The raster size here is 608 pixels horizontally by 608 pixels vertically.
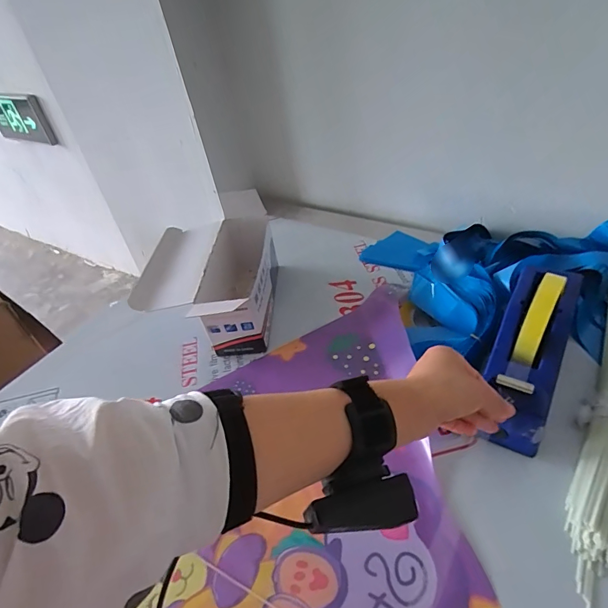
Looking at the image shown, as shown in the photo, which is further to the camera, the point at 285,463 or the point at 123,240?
the point at 123,240

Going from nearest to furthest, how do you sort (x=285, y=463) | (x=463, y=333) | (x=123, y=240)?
(x=285, y=463) < (x=463, y=333) < (x=123, y=240)

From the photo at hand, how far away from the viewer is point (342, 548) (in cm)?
39.4

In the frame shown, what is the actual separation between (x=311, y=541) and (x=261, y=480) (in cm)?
21.8

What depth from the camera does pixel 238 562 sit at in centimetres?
39.5

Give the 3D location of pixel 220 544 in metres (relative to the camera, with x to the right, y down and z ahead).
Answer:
(-0.082, 0.234, 0.405)

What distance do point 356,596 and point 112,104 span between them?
1.167 metres

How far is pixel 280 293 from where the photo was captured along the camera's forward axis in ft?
2.311

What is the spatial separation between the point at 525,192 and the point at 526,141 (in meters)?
0.121

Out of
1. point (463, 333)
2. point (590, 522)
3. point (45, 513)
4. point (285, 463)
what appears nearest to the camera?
point (45, 513)

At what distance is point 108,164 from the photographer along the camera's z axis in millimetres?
1373

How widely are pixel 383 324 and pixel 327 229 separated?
323 millimetres

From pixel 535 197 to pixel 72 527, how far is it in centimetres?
107.7

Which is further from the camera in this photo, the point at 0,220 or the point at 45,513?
the point at 0,220

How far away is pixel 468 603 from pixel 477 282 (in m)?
0.356

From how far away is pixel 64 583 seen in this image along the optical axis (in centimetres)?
15.7

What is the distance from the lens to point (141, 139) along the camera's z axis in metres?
1.204

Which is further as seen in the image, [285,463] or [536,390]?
[536,390]

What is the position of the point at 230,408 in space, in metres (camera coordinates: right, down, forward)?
(-0.040, 0.057, 0.227)

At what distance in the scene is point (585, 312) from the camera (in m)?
0.542

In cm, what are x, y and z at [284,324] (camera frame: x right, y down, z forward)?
(-3.0, 3.2, 65.0)

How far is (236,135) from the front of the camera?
915mm

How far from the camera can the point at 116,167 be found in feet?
4.568
